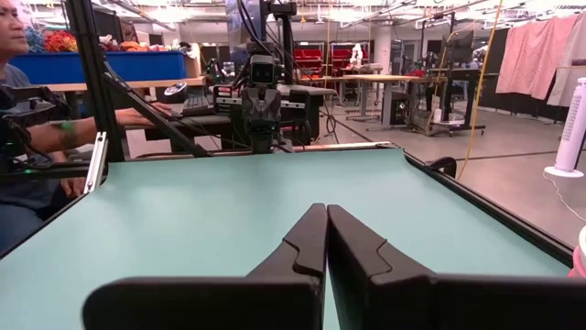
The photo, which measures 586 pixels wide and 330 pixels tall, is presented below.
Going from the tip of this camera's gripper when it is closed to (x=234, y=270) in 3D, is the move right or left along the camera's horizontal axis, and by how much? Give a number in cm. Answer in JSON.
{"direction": "left", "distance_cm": 9.3}

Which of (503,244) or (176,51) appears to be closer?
(503,244)

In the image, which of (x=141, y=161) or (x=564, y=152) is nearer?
(x=141, y=161)

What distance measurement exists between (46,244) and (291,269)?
0.56 metres

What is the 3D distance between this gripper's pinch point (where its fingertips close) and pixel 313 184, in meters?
0.54

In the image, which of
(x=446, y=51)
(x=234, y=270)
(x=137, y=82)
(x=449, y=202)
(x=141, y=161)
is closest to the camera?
(x=234, y=270)

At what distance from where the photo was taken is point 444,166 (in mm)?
694

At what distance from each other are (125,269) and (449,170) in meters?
0.68

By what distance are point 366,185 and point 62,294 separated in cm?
53.6

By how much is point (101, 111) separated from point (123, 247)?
419 mm

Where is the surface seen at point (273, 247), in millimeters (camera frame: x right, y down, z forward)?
(-34, 121, 443)

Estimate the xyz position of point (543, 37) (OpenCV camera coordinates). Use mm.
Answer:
(3756, -1979, 4437)

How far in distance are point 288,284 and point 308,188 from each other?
598 mm

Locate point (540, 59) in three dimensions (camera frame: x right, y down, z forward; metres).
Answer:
(3.780, -1.674, 4.512)

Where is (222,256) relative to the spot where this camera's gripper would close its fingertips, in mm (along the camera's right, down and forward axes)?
(-116, 110, 316)

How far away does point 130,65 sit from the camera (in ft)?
7.69

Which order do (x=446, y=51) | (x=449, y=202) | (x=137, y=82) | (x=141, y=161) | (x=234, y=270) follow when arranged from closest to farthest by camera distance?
(x=234, y=270)
(x=449, y=202)
(x=141, y=161)
(x=137, y=82)
(x=446, y=51)

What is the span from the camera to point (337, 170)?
725 millimetres

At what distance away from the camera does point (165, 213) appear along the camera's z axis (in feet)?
1.76

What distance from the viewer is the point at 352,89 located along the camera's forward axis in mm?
5345

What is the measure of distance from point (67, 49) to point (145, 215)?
7.935 feet

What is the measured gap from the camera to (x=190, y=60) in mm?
2749

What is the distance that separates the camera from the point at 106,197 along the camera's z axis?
59.7 centimetres

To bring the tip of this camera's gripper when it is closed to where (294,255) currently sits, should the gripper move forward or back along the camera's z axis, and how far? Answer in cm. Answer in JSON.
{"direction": "back", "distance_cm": 4.2}

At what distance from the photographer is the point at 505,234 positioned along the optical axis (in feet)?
1.52

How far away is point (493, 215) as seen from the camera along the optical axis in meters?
0.51
